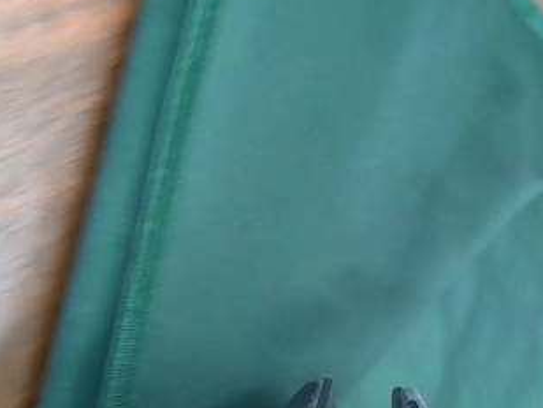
Given the cloth @ <354, 123> and the spot at pixel <157, 90>, return the one closer to the camera.
(A) the cloth @ <354, 123>
(B) the spot at pixel <157, 90>
B
From this vantage point, how far off is the spot at pixel <122, 210>?
(A) 3.4 inches
(B) 5.6 inches
(C) 2.0 inches
B
For this photo, is the spot at pixel <294, 97> or the spot at pixel <192, 308> closer to the camera?
(A) the spot at pixel <294, 97>
(B) the spot at pixel <192, 308>
B
Tell me the distance between the camera and the spot at pixel <116, 159>.
(A) 5.6 inches
(B) 3.4 inches
A
Please compute the straight-line distance between the spot at pixel <157, 90> and the spot at pixel <116, 159>. [inches]
0.7 inches
How far apart, point to point, are the spot at pixel <443, 247> and the cloth @ <354, 123>?
(A) 1.5 inches
(B) 3.4 inches
(C) 2.3 inches
(D) 1.0 inches
C
How much distance lies between the spot at pixel <192, 308> and the spot at pixel <122, 210>, point to point?
(A) 1.0 inches
(B) 0.6 inches
A
What's the camera depth reading for the spot at pixel <501, 373>?
(A) 6.7 inches
(B) 10.0 inches
(C) 14.9 inches
B
